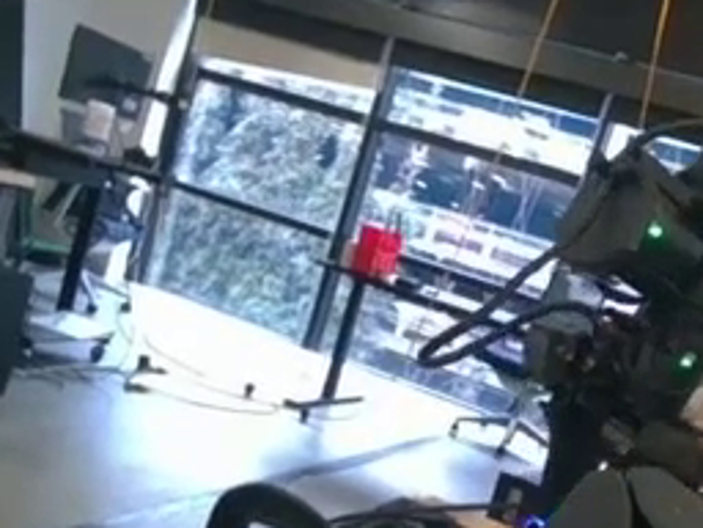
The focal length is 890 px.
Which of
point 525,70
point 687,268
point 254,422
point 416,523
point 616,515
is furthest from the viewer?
point 525,70

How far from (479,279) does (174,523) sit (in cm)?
244.8

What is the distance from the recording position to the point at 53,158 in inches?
157.63

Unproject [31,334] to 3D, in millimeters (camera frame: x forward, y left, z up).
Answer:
(4572, 1452, -346)

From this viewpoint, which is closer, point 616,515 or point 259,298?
point 616,515

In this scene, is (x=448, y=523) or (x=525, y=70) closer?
(x=448, y=523)

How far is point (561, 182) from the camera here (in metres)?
4.78

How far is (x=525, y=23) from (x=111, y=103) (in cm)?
224.0

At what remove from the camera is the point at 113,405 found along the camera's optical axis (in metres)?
4.04

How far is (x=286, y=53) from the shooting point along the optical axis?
5.57m

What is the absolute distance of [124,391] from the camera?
4269 millimetres

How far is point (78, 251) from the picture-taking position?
5.01 metres

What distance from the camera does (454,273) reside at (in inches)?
195.64

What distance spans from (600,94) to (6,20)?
2.75 meters

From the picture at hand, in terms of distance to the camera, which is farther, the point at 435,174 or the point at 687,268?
the point at 435,174

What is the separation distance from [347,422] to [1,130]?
1.99 meters

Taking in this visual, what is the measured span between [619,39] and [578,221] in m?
4.59

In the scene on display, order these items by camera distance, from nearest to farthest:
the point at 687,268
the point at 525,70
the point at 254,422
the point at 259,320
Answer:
1. the point at 687,268
2. the point at 254,422
3. the point at 525,70
4. the point at 259,320

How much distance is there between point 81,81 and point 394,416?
86.65 inches

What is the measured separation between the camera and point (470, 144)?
16.488 ft

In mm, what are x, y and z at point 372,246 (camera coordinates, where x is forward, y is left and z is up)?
(4897, -128, 89)

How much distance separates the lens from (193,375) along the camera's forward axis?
4814 millimetres

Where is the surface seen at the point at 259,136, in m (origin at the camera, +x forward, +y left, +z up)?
(5.565, 0.498, 0.732)
